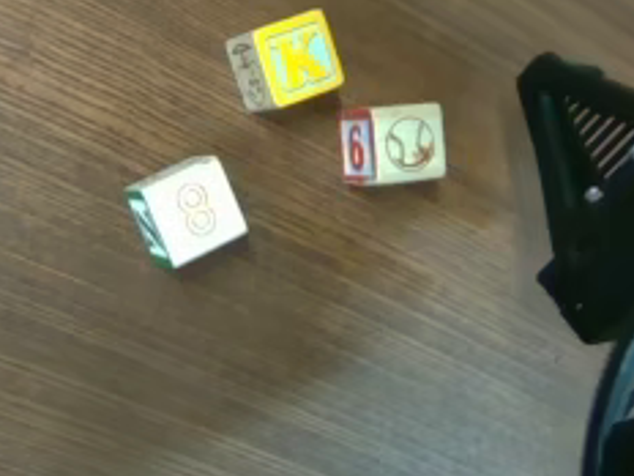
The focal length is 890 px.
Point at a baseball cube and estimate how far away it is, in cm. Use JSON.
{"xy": [389, 135], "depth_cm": 33.3}
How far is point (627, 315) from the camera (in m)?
0.261
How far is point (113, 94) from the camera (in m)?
0.331
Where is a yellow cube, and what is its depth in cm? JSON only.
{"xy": [288, 67], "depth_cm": 32.2}
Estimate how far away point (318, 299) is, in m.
0.354
